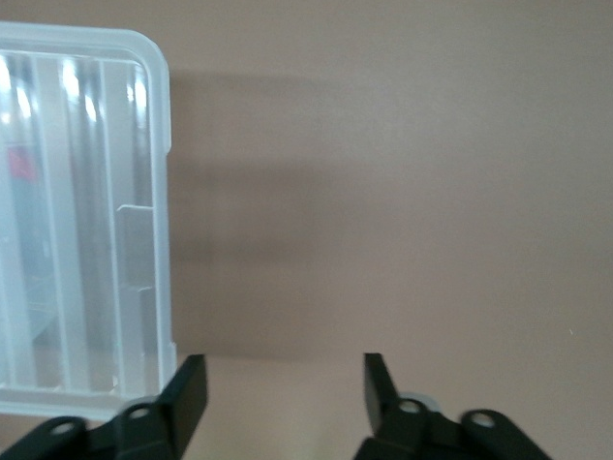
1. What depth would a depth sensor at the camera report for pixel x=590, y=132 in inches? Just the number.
19.3
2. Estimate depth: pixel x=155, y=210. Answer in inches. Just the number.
13.9
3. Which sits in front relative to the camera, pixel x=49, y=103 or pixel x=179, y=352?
pixel x=49, y=103
